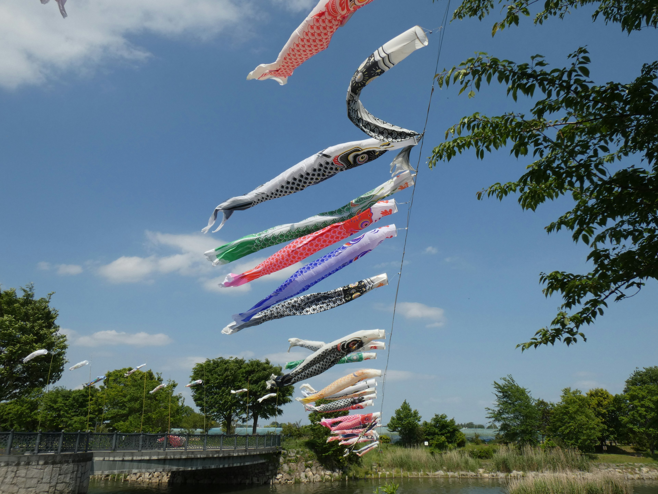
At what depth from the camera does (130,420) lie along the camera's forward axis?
33.2 metres

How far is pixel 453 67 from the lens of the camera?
514 cm

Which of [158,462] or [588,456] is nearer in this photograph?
[158,462]

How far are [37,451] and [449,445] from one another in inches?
1424

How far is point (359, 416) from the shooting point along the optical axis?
67.7ft

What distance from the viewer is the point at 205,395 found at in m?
39.5

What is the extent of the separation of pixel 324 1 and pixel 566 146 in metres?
3.86

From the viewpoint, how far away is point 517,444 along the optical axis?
37.6 meters

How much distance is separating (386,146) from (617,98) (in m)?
4.01

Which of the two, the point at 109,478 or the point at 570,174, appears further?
the point at 109,478

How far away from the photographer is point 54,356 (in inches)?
1113

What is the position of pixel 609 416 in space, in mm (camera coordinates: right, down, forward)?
(29469, 17736, 45062)

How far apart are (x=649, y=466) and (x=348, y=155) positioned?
41497mm

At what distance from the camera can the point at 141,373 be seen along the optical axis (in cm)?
3894

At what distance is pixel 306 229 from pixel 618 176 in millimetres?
6120

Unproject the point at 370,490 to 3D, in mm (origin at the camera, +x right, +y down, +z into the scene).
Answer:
(2566, 15012, 26500)

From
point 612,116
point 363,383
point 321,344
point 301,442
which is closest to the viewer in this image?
point 612,116

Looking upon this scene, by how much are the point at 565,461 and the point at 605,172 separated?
31189mm

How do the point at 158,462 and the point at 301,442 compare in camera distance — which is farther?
the point at 301,442

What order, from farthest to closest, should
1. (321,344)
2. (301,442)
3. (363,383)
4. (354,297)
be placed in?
(301,442)
(363,383)
(321,344)
(354,297)

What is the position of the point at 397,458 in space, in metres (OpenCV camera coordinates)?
(5.33, 16.33, 33.16)

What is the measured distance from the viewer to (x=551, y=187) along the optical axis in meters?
5.68

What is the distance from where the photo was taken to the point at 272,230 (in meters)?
9.91
